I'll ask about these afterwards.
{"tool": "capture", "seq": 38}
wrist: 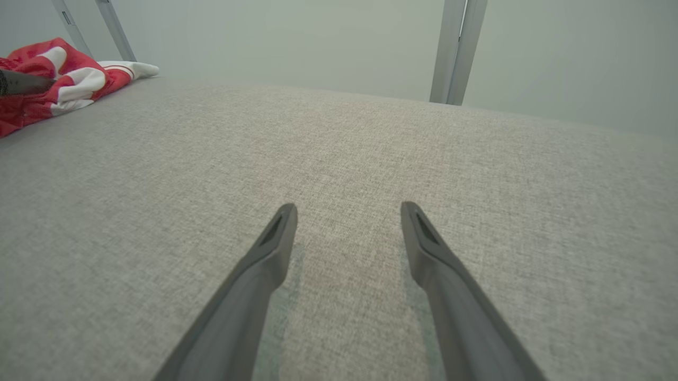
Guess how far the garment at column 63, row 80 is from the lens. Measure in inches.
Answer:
10.7
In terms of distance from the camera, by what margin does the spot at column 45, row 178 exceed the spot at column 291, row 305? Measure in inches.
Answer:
3.3
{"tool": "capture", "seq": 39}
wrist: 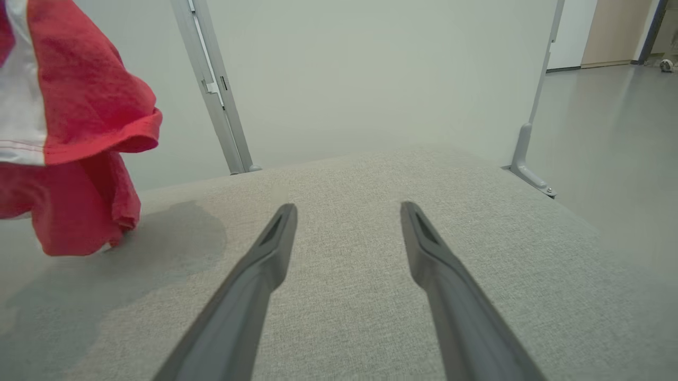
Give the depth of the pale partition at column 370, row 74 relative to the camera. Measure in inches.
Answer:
29.0
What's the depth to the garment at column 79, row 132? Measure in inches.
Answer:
7.5
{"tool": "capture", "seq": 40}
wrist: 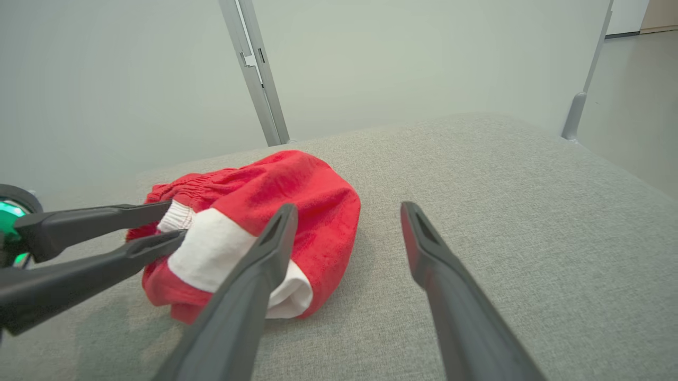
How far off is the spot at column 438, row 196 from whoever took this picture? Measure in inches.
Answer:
11.2
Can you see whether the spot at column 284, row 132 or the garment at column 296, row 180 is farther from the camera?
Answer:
spot at column 284, row 132
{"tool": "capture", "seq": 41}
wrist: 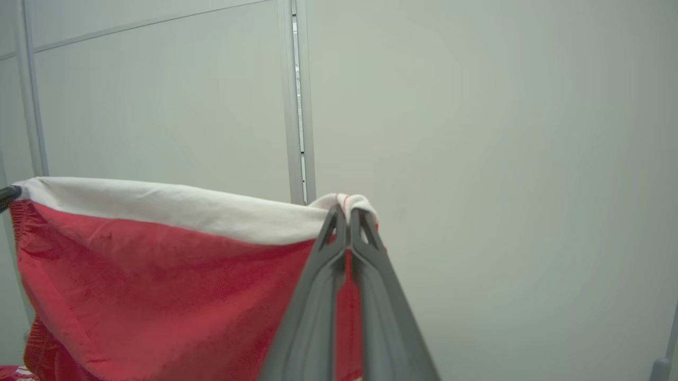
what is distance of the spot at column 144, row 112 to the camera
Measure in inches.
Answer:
31.6
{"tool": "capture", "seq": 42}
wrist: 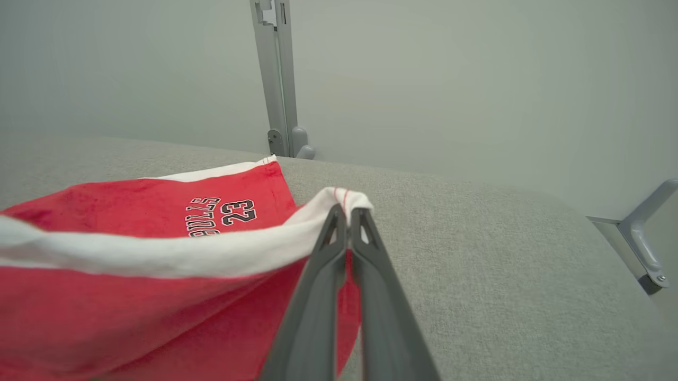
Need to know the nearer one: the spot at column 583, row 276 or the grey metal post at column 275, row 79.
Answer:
spot at column 583, row 276
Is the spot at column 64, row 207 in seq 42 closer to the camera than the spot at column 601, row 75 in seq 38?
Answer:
yes
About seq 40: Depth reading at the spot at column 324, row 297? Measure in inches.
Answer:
7.0
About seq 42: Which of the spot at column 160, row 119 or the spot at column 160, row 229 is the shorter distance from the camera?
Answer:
spot at column 160, row 229
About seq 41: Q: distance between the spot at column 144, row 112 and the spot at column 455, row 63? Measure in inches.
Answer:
36.3
